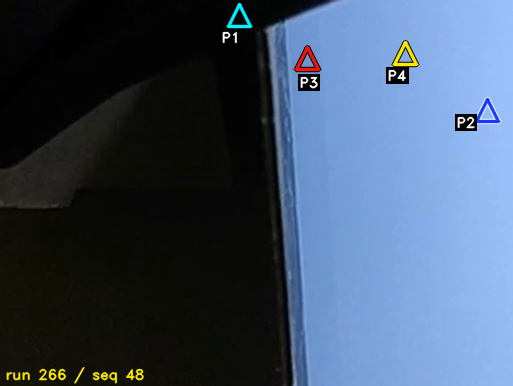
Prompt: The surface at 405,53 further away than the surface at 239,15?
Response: Yep

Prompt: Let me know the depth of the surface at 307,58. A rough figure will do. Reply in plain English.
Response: Close to 70 cm.

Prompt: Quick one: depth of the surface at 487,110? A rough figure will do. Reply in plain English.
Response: Approximately 65 cm.

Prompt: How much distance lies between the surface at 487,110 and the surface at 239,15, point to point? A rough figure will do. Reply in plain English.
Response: roughly 66 cm

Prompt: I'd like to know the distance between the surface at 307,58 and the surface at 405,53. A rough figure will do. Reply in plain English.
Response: They're about 12 cm apart.

